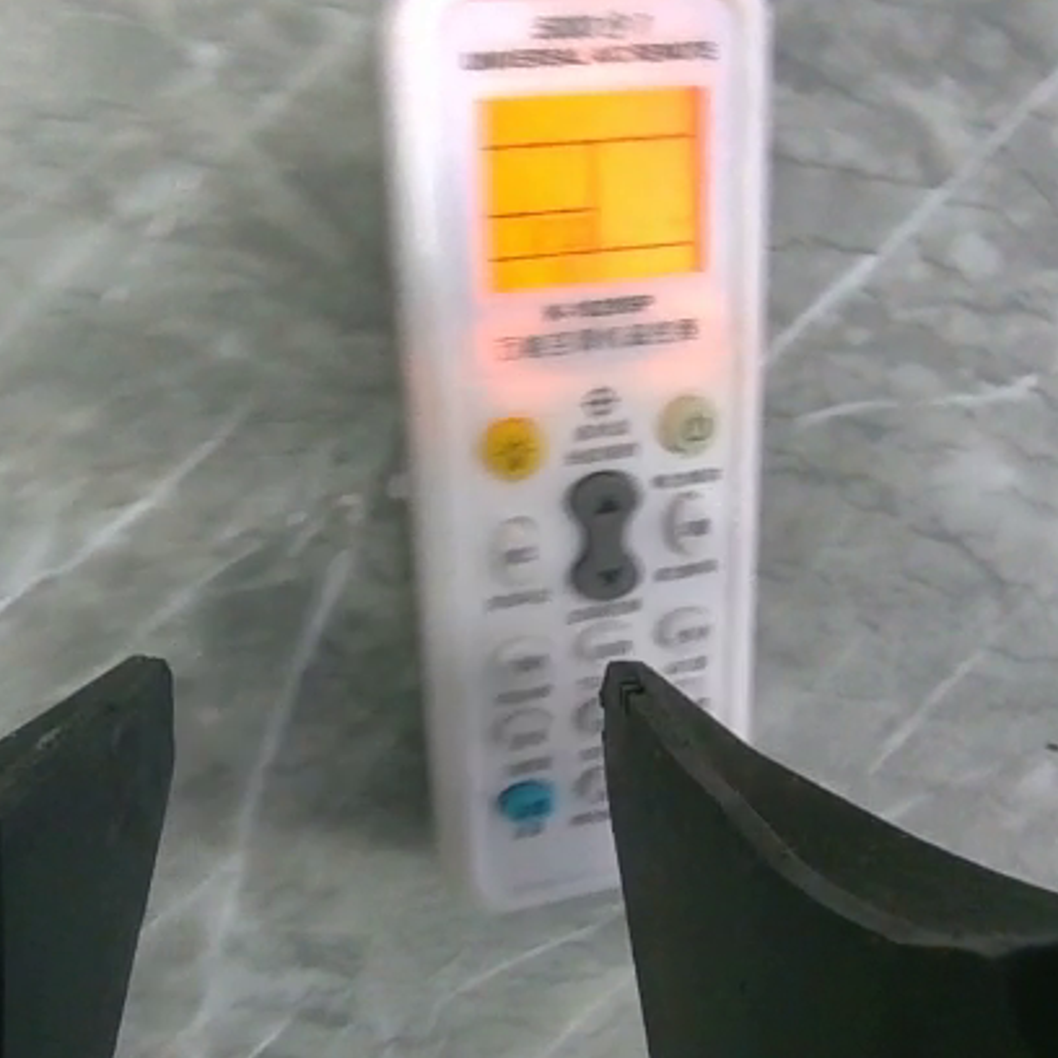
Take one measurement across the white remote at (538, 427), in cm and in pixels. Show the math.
True size ≈ 4.8 cm
Opposite edges: (411, 427), (758, 427)
Size in pixels = 758 - 411 = 347 px
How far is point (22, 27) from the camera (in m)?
0.137
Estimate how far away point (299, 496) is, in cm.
16.5
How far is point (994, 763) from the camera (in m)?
0.217
